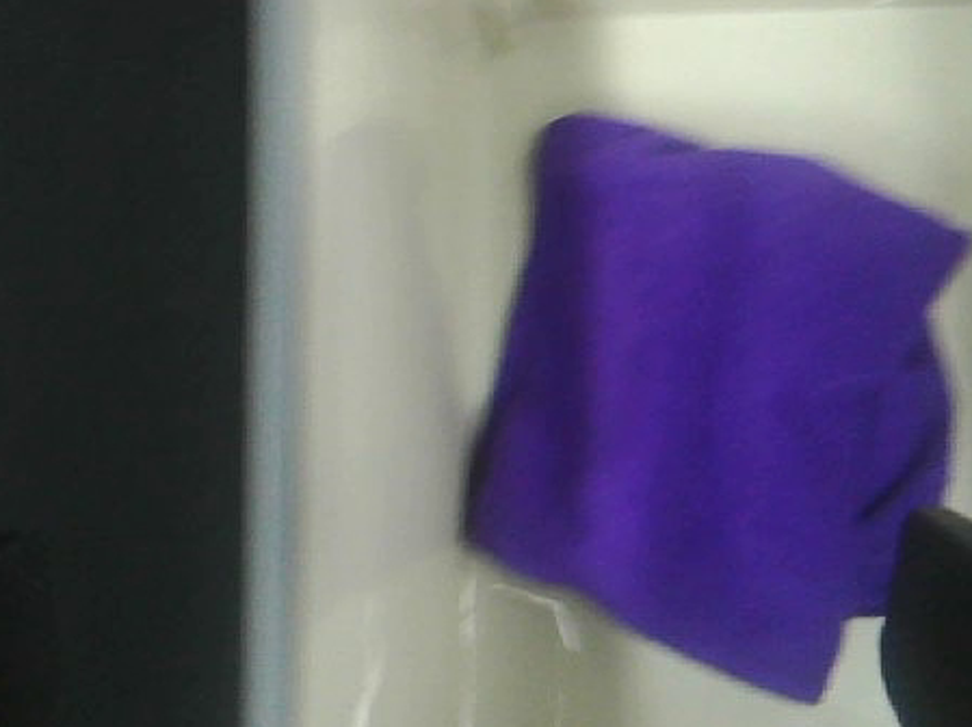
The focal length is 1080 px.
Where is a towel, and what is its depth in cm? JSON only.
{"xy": [719, 490], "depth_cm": 34.7}
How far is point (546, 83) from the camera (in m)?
0.400
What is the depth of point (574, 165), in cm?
37.3
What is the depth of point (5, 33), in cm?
44.7
